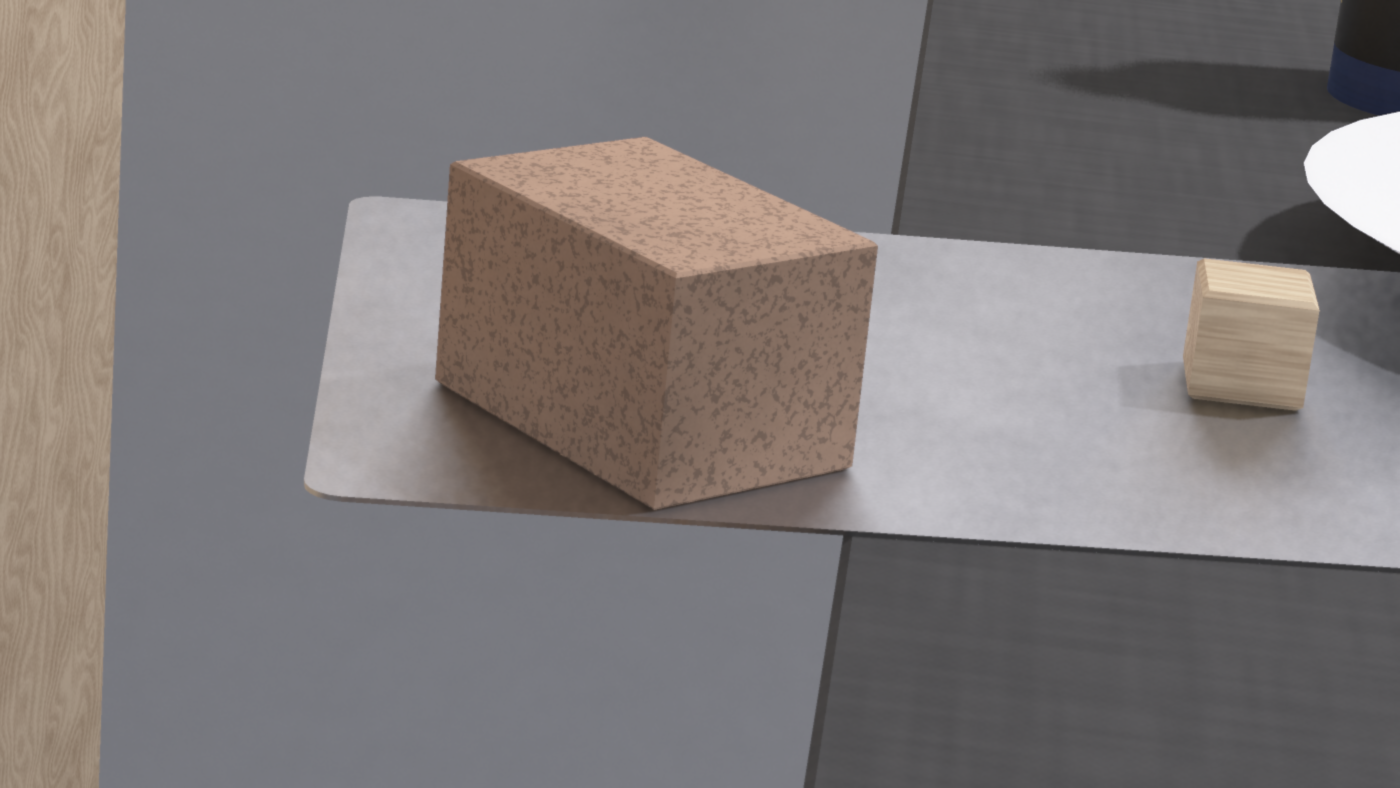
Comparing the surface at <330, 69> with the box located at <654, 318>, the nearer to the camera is the box located at <654, 318>.
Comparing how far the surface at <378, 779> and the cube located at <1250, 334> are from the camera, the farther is the surface at <378, 779>.
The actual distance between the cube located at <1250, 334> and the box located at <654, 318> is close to 0.5 ft.
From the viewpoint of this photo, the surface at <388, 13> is 12.7 ft away.
